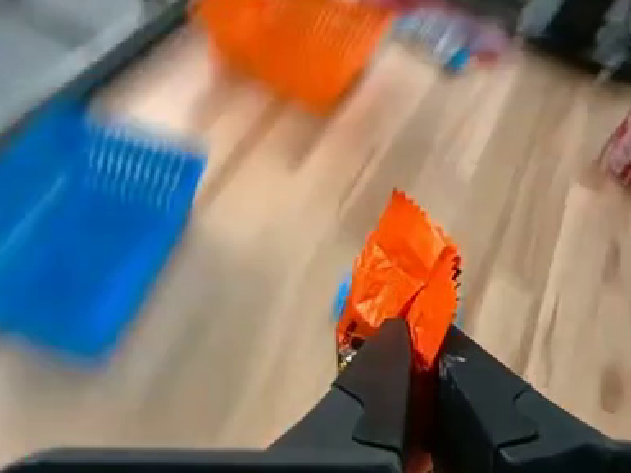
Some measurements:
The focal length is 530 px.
### how much behind the point at (556, 85) is the point at (46, 22)
Use a full sentence.
Along the viewing axis, the point at (46, 22) lies beyond the point at (556, 85) by 135.1 centimetres.

### Check the photo: how much farther is the point at (492, 58) than the point at (154, 202)? Use a full sentence.
The depth of the point at (492, 58) exceeds that of the point at (154, 202) by 18.2 centimetres.

### Work out how far the point at (556, 85) is from the point at (492, 58). Use a full sentence.
The estimated distance from the point at (492, 58) to the point at (556, 85) is 7.8 centimetres.

### What is the true 3D distance from the point at (325, 72) to the point at (623, 238)? Use a full sentence.
In the real scene, the point at (325, 72) and the point at (623, 238) are separated by 30.2 centimetres, point to point.

